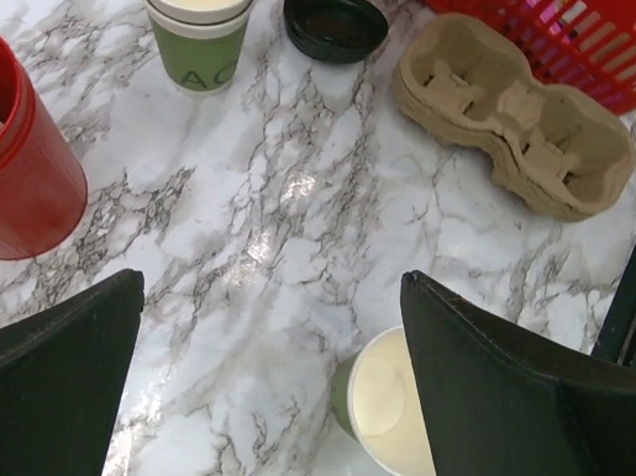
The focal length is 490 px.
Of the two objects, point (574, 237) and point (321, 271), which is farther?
point (574, 237)

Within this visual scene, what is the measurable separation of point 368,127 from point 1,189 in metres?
0.31

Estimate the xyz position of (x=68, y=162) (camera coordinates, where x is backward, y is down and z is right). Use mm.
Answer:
(-333, -54, -178)

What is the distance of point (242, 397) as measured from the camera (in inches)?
14.47

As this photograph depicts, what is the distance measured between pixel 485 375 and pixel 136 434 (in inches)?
12.72

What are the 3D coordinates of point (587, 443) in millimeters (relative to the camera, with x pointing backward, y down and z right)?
(-61, 25, 33)

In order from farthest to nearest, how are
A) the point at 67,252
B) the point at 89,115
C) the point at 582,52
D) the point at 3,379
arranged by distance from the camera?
1. the point at 582,52
2. the point at 89,115
3. the point at 67,252
4. the point at 3,379

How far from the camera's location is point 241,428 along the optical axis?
0.36 m

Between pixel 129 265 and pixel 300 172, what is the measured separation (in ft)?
0.54

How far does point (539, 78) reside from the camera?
1.625 feet

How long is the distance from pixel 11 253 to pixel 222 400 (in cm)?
19.1

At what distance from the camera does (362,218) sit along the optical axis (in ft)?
1.41

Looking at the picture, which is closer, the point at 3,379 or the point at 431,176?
the point at 3,379

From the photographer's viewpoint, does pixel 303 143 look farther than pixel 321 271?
Yes

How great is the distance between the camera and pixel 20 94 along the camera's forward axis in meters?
0.24

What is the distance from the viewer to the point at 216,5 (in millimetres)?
318

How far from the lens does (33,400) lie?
86 millimetres

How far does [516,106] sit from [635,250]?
19.9 cm

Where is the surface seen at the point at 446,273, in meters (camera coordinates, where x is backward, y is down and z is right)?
(-0.433, 0.031, 0.112)

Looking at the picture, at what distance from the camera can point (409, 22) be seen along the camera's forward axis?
0.51m

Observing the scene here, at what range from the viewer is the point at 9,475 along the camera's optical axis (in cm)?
7.8

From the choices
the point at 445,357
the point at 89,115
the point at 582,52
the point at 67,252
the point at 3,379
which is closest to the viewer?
the point at 3,379

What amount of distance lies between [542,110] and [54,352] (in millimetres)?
452
